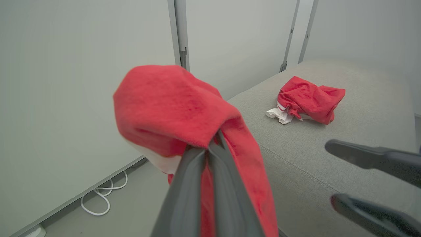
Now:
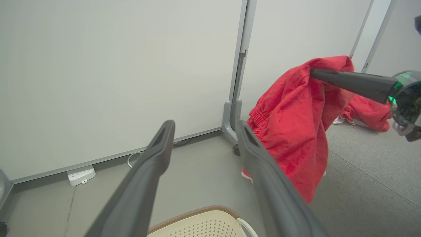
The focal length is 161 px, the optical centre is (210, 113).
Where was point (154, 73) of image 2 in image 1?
[76, 104]
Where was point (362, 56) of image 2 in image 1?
[302, 28]
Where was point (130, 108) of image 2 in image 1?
[59, 151]
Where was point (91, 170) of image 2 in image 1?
[38, 230]
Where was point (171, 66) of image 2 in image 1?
[96, 89]
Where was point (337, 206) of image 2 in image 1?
[298, 212]
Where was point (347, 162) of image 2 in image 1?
[300, 169]
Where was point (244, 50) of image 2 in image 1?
[184, 48]
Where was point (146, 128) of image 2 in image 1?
[89, 165]
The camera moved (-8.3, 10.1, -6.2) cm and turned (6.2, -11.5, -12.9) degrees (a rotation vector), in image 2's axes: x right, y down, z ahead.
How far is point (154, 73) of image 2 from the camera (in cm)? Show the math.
In image 1: (76, 104)
Lens distortion: too large to triangulate
Estimated depth ≈ 62.2 cm
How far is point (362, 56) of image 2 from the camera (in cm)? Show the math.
In image 1: (302, 28)
Lens distortion: too large to triangulate
Estimated depth ≈ 117.1 cm
